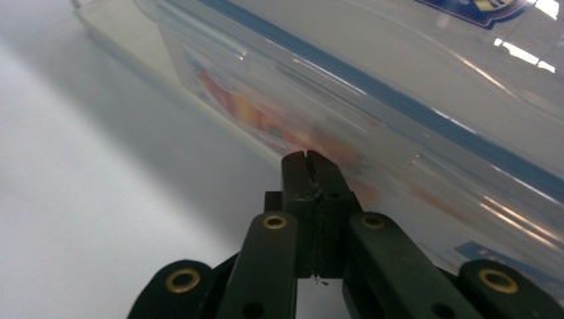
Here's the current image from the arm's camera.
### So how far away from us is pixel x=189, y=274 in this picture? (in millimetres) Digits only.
58

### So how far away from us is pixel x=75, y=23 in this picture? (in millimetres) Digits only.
199

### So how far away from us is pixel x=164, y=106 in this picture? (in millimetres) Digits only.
166

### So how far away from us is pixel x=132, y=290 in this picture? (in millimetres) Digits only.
120

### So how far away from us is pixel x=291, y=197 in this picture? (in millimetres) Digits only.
78

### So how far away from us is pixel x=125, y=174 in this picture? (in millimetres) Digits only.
145

